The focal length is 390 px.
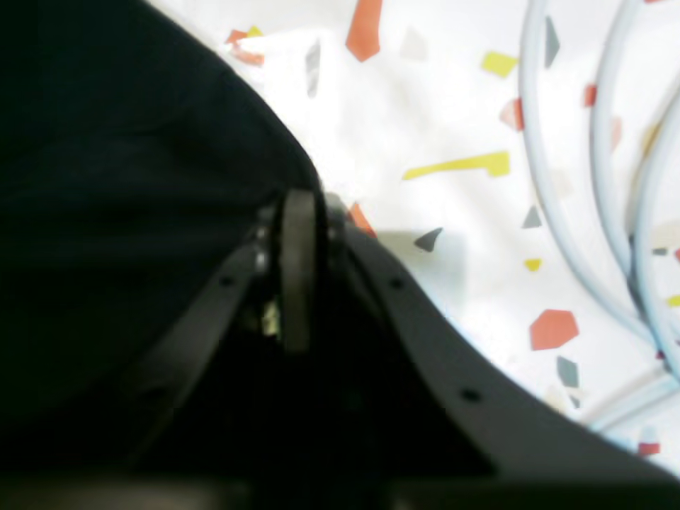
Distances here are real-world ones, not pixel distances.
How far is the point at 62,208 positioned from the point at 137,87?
0.138 ft

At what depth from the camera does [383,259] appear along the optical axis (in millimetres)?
91

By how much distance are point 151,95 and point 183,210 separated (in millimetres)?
33

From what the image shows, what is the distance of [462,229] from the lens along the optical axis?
0.374 ft

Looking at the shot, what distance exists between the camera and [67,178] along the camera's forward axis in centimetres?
10.8

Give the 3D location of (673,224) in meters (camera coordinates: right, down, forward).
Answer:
(0.091, -0.008, 0.113)

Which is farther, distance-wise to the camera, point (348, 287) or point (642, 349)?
point (642, 349)

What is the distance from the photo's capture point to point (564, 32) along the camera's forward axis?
107mm

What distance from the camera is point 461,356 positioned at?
0.066 m

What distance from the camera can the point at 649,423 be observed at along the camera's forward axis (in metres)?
0.121

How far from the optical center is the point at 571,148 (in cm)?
11.1

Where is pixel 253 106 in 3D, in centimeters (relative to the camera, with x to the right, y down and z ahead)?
(-2.4, -4.1, 10.4)

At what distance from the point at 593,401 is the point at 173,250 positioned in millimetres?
131

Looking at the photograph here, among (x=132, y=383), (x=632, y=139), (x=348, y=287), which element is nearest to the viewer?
(x=132, y=383)

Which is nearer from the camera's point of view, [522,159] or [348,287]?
[348,287]

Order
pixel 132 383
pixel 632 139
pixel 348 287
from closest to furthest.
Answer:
pixel 132 383, pixel 348 287, pixel 632 139

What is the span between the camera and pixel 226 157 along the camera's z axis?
10.5cm

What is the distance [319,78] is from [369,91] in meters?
0.014

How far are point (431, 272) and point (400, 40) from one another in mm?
65

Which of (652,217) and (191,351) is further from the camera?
(652,217)

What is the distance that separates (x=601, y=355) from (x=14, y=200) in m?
0.180

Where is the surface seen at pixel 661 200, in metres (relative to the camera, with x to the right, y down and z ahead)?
(0.087, -0.015, 0.112)

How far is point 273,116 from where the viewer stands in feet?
0.349
